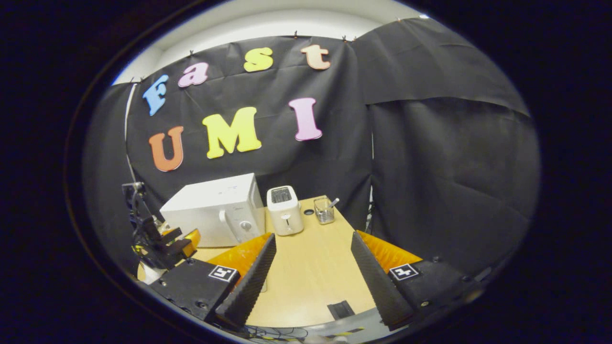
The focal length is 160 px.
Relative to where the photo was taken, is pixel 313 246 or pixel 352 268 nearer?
pixel 352 268

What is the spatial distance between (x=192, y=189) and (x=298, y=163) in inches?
25.24

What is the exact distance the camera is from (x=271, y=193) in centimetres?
69.7

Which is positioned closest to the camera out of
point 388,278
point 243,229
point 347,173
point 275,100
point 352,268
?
point 388,278

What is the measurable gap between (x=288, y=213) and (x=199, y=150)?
0.675 m

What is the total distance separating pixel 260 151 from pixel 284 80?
0.537 m

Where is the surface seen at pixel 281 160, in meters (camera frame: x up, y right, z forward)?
(0.103, -0.149, 0.888)

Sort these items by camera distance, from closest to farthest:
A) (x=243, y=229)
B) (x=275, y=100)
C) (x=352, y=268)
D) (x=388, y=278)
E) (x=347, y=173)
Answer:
(x=388, y=278)
(x=352, y=268)
(x=243, y=229)
(x=275, y=100)
(x=347, y=173)

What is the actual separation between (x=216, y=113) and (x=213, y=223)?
27.88 inches

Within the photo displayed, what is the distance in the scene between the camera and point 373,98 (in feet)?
2.441

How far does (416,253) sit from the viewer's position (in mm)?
631

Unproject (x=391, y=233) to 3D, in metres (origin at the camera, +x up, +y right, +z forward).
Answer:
(-0.460, 0.591, 0.876)

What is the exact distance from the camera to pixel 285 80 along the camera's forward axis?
2.479 ft

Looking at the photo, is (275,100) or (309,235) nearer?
(309,235)

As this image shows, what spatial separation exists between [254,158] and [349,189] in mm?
670

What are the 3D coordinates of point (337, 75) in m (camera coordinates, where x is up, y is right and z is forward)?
(0.731, 0.194, 0.761)

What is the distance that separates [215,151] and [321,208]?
70.3cm

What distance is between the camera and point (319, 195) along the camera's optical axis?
100.9 cm

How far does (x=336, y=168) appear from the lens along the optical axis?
975 mm

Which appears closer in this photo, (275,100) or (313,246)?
(313,246)

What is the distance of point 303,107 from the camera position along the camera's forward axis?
2.709 ft

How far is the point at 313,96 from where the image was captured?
2.651 ft

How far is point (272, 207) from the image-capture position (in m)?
0.583
